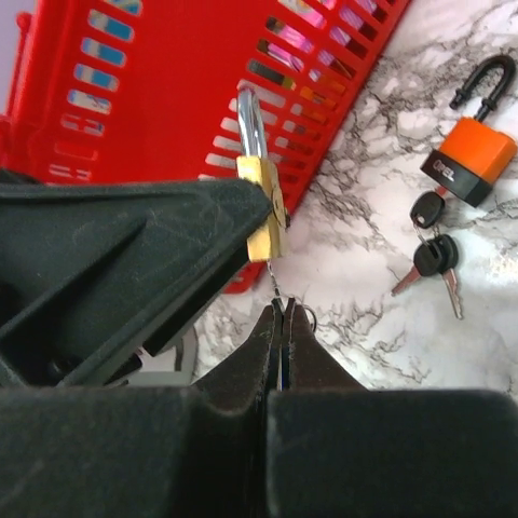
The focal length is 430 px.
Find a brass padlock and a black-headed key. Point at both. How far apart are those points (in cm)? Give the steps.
Brass padlock: pixel (256, 167), depth ~ 12.4 cm
Black-headed key: pixel (428, 207), depth ~ 26.9 cm
Difference in the image plane ~ 9.4 cm
Depth difference = 26.9 - 12.4 = 14.5 cm
Total distance = sqrt(difference in the image plane**2 + depth difference**2) = sqrt(9.4**2 + 14.5**2) = 17.3 cm
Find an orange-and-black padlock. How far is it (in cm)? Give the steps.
Location: (475, 153)
Opposite edges: (451, 191), (515, 64)
Span in pixels = sqrt((515 - 451)**2 + (191 - 64)**2) = 142 px
True span ~ 8.6 cm
Distance = focal length * true span / span in pixels = 430 * 8.6 / 142 = 26.0 cm
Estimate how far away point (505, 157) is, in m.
0.24
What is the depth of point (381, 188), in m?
0.33
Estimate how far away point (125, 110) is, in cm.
27.2
